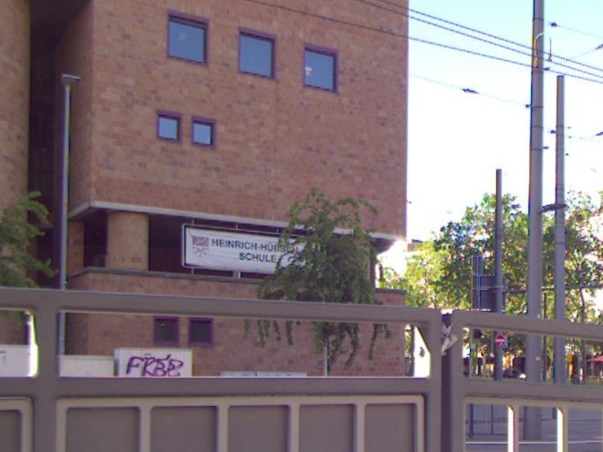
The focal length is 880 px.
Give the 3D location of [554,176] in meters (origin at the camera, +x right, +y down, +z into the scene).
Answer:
(8.98, -1.72, 30.96)

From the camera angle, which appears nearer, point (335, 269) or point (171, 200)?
point (335, 269)

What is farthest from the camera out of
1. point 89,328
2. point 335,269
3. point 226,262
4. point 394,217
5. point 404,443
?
point 394,217

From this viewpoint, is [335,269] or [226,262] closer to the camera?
[335,269]

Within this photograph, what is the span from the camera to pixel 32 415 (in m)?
13.4

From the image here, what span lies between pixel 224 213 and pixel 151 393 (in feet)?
59.3

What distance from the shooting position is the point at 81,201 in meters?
30.5

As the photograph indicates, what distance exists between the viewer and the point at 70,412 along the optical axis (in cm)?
1364

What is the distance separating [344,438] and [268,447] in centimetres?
158

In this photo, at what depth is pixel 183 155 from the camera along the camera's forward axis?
104 feet

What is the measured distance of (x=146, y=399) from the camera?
1409 cm

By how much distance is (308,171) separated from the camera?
3367 cm

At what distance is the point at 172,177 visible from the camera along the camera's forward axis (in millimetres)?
31278

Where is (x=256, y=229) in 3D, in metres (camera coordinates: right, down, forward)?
(-1.55, 0.18, 32.67)

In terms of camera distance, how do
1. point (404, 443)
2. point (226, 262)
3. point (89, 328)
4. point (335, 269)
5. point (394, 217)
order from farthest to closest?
1. point (394, 217)
2. point (226, 262)
3. point (89, 328)
4. point (335, 269)
5. point (404, 443)

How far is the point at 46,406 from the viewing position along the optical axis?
13.6m

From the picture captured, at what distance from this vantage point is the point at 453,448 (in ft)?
43.7

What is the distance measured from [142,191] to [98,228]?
6226 millimetres

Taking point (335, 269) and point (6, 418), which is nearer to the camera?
point (6, 418)

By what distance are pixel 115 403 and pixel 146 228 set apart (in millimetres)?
22430

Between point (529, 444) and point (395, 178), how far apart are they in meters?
22.1

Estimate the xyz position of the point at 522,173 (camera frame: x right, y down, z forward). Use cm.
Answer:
(460, -106, 1825)

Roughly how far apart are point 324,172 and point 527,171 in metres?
16.3
